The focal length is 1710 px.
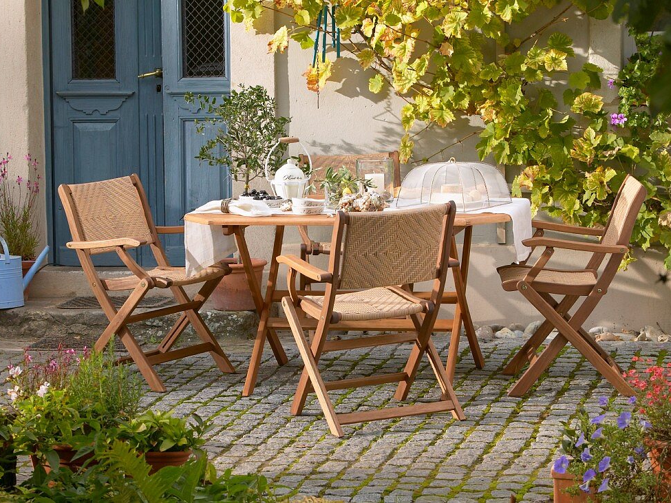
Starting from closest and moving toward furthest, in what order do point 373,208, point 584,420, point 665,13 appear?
point 665,13 < point 584,420 < point 373,208

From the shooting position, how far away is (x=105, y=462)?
197 inches

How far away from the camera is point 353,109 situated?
40.2 feet

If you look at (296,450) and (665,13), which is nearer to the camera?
(665,13)

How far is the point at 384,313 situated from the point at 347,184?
1.58m

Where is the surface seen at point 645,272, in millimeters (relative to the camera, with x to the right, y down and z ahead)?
(2161, 144, 11887)

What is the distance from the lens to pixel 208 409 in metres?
8.34

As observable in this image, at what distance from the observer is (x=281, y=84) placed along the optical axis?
40.3ft

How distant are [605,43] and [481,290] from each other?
195 cm

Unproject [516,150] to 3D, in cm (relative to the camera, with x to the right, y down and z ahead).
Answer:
(124, -69, 1165)

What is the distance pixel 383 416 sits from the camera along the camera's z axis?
7.62 meters

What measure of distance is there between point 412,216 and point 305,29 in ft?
15.8

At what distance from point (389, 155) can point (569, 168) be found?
1351mm

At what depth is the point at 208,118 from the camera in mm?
12766

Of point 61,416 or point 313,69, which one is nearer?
point 61,416

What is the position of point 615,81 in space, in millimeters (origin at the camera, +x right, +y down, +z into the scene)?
(1887, -1145, 11474)

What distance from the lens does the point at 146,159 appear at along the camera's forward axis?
13649 millimetres

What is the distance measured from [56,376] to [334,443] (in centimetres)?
160

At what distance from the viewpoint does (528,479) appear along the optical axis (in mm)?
6343

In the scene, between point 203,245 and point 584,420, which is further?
point 203,245

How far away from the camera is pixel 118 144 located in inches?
537

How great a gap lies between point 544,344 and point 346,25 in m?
2.56

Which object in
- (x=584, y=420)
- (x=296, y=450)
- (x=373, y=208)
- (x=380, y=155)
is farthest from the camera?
(x=380, y=155)
